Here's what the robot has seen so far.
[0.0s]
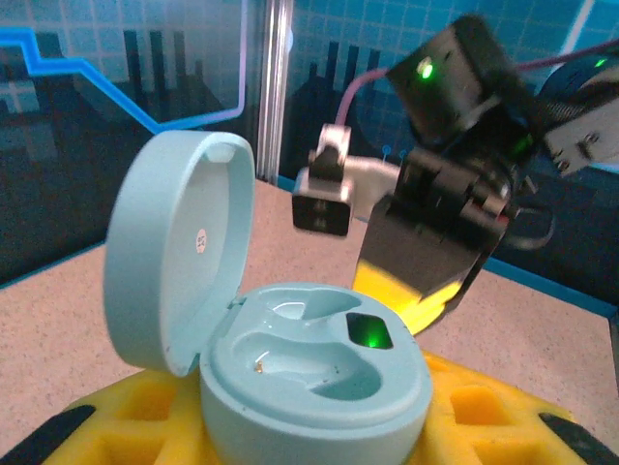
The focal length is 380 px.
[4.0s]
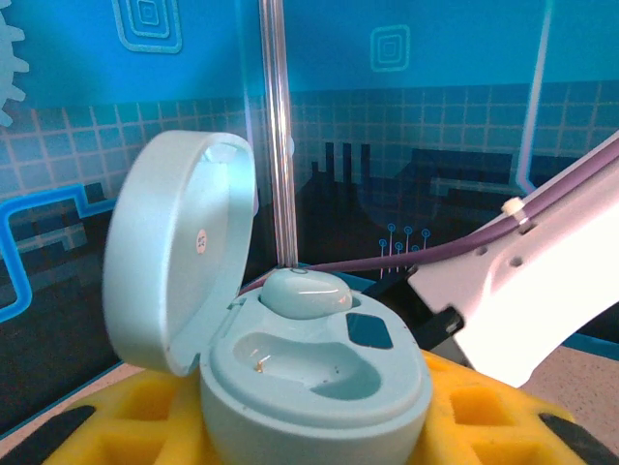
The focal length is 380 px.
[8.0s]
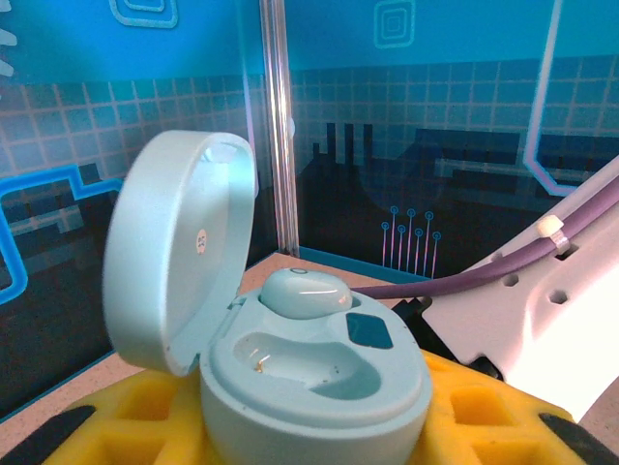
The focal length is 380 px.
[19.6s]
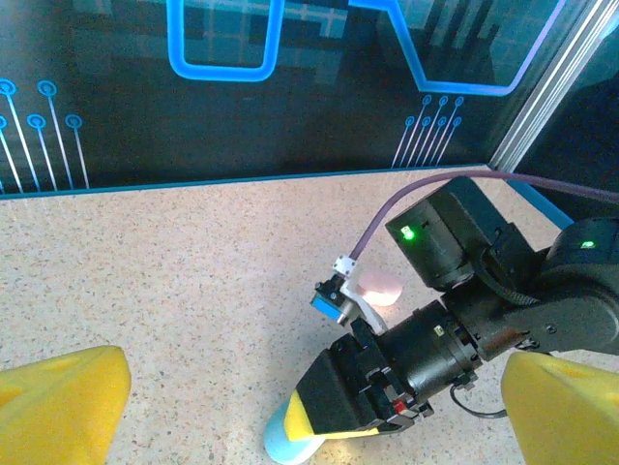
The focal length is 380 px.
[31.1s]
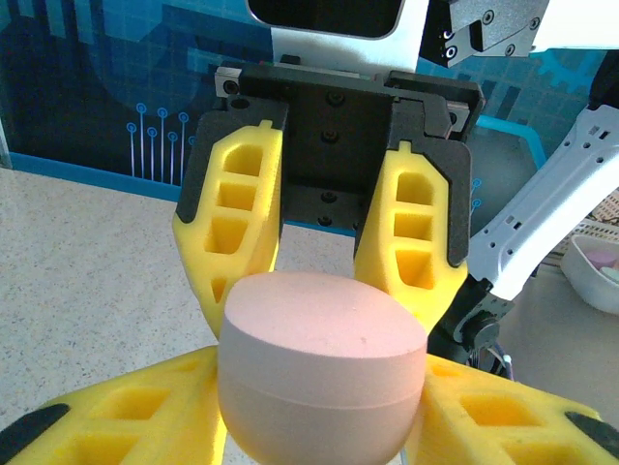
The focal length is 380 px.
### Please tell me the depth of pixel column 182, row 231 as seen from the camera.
100 millimetres

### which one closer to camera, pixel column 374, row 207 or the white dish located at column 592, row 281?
pixel column 374, row 207

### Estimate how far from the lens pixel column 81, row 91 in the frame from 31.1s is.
627 millimetres

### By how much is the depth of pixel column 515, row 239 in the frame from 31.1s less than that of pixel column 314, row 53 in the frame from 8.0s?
387 millimetres

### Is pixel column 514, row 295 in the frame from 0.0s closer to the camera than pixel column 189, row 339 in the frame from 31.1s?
no

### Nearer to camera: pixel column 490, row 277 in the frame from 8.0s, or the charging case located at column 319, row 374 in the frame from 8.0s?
the charging case located at column 319, row 374 in the frame from 8.0s

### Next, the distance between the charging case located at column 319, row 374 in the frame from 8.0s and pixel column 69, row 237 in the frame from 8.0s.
589 millimetres

